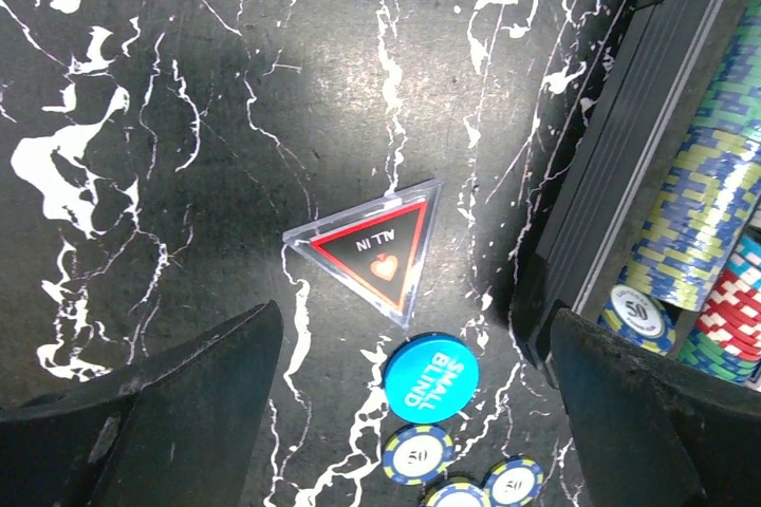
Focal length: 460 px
Query: Tell the distance of the fingers tips to the blue disc located at (x=432, y=374).
A) 2.5 in
B) 3.7 in
Result: B
